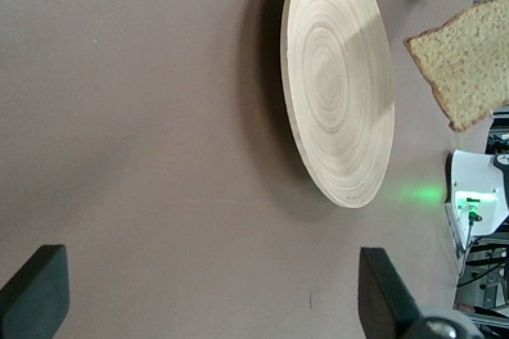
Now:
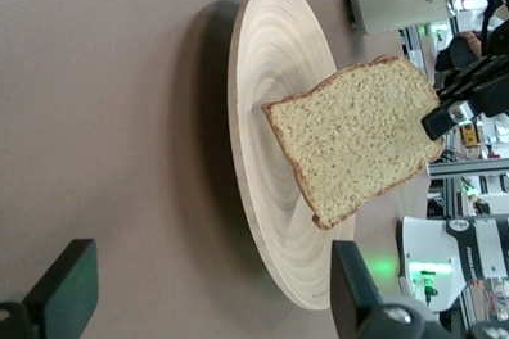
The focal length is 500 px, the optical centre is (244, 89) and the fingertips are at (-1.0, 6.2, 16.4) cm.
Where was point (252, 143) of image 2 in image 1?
[302, 80]
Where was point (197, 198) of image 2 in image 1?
[257, 120]
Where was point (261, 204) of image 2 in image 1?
[307, 127]
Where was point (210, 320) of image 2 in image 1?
[266, 206]
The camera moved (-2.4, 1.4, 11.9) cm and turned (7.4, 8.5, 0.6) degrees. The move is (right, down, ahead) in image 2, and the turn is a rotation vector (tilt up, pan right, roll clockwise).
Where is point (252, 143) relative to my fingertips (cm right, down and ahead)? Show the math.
In image 1: (302, 80)
Lens distortion: small
With the camera's turn undone = (302, 80) rotated by (-7.4, -8.5, -0.6) degrees = (228, 145)
Disparity in x = 228 - 252 = -24 px
Pixels from centre = 228 - 244 = -16 px
Depth = (focal length * move right - pixels from centre * move ahead) / disparity = (500 * (-2.4) - (-16) * 11.9) / (-24) = (-1200 - (-190.4)) / (-24) = -1009.6 / (-24) = 42.1 cm
Right of the camera = (x - centre x) * depth / focal length = (252 - 244) * 42.1 / 500 = 0.7 cm
Down from the camera = (y - centre y) * depth / focal length = (143 - 89) * 42.1 / 500 = 4.5 cm
From the fingertips = (right, down, depth) - fingertips = (0.7, 4.5, 42.1) - (-1.0, 6.2, 16.4) = (1.7, -1.7, 25.7) cm
Would closing now pinch that exact spot? no
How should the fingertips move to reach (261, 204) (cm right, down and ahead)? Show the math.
In image 1: (307, 127)
Lens distortion: small
With the camera's turn undone = (307, 127) rotated by (-7.4, -8.5, -0.6) degrees = (234, 192)
Disparity in x = 234 - 261 = -27 px
Pixels from centre = 234 - 244 = -10 px
Depth = (focal length * move right - pixels from centre * move ahead) / disparity = (500 * (-2.4) - (-10) * 11.9) / (-27) = (-1200 - (-119)) / (-27) = -1081 / (-27) = 40.0 cm
Right of the camera = (x - centre x) * depth / focal length = (261 - 244) * 40.0 / 500 = 1.4 cm
Down from the camera = (y - centre y) * depth / focal length = (204 - 89) * 40.0 / 500 = 9.2 cm
From the fingertips = (right, down, depth) - fingertips = (1.4, 9.2, 40.0) - (-1.0, 6.2, 16.4) = (2.4, 3.0, 23.6) cm
Would closing now pinch that exact spot? no
